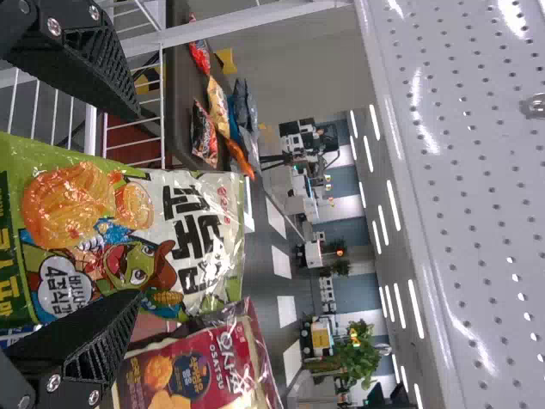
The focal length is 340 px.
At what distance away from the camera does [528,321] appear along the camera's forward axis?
0.276 metres

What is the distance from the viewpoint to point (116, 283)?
0.916ft

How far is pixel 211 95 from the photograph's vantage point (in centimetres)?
143.4

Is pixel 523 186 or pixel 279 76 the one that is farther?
pixel 279 76

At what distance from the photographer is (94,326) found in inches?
4.86

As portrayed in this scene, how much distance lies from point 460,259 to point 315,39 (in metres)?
1.812

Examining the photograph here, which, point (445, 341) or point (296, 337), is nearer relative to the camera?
point (445, 341)

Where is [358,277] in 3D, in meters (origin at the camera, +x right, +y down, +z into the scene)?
(1.898, 1.636, 7.515)

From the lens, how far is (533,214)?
11.64 inches

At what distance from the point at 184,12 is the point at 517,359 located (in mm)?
1505

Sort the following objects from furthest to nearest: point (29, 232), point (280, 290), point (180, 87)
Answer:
point (280, 290)
point (180, 87)
point (29, 232)

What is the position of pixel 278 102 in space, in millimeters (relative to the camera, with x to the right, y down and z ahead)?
(45, -707, 2340)

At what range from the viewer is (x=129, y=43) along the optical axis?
1.435 ft

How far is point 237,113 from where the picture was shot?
158.7cm

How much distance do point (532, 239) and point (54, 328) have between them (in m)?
0.349

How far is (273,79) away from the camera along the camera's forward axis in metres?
2.109

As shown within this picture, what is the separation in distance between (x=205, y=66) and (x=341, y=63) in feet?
3.091

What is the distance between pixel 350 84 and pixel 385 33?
1954mm

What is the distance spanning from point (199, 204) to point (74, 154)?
117 mm

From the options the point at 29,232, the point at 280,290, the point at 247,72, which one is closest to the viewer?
the point at 29,232

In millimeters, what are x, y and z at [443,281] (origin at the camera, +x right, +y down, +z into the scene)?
(151, 68, 297)

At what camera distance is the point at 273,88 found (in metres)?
2.198

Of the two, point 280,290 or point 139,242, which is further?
point 280,290
